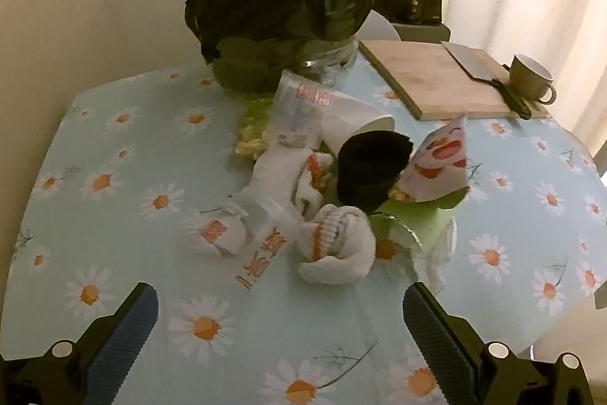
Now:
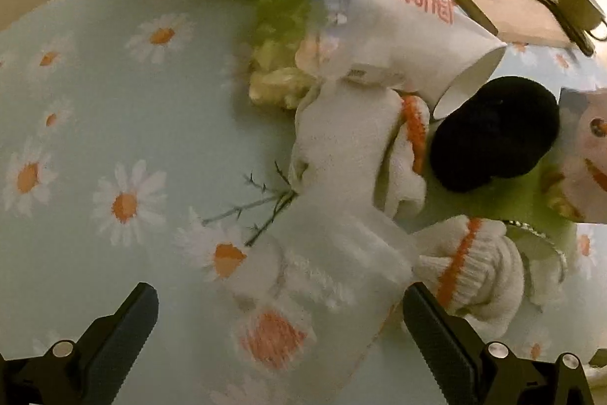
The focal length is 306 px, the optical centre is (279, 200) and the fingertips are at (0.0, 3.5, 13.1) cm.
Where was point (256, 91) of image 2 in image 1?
[239, 149]
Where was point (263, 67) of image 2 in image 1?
[245, 138]
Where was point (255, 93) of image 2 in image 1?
[238, 150]
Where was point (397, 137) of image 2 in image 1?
[304, 169]
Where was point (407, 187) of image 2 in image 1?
[305, 192]
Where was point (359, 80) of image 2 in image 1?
[286, 142]
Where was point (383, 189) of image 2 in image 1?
[295, 194]
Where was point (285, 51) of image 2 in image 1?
[257, 130]
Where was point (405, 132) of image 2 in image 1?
[307, 166]
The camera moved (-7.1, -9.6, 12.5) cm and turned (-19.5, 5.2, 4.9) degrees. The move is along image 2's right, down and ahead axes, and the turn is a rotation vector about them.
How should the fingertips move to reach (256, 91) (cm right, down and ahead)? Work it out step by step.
Same point in image 1: (239, 149)
Lens distortion: small
With the camera's turn undone = (239, 149) rotated by (19.5, -5.2, -4.9) degrees = (193, 34)
Parallax in x = 193 - 256 = -63 px
Pixels from centre = 193 - 279 = -86 px
Depth = (focal length * move right - pixels from centre * move ahead) / parallax = (306 * (-7.1) - (-86) * 12.5) / (-63) = (-2172.6 - (-1075)) / (-63) = -1097.6 / (-63) = 17.4 cm
Right of the camera ≈ -1.3 cm
Down from the camera ≈ -6.5 cm
Offset = (right, down, depth) - fingertips = (-1.3, -6.5, 17.4) - (0.0, 3.5, 13.1) = (-1.3, -10.0, 4.3) cm
If I closed now, would that point be between the fingertips? no
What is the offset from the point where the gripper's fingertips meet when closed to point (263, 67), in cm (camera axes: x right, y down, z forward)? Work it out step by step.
Same point in image 1: (245, 138)
Lens distortion: small
With the camera's turn undone = (245, 138) rotated by (19.5, -5.2, -4.9) degrees = (198, 20)
Parallax in x = 198 - 263 = -65 px
Pixels from centre = 198 - 279 = -81 px
Depth = (focal length * move right - pixels from centre * move ahead) / parallax = (306 * (-7.1) - (-81) * 12.5) / (-65) = (-2172.6 - (-1012.5)) / (-65) = -1160.1 / (-65) = 17.8 cm
Right of the camera ≈ -1.0 cm
Down from the camera ≈ -8.3 cm
Offset = (right, down, depth) - fingertips = (-1.0, -8.3, 17.8) - (0.0, 3.5, 13.1) = (-1.0, -11.8, 4.7) cm
If I closed now, would that point be between the fingertips? no
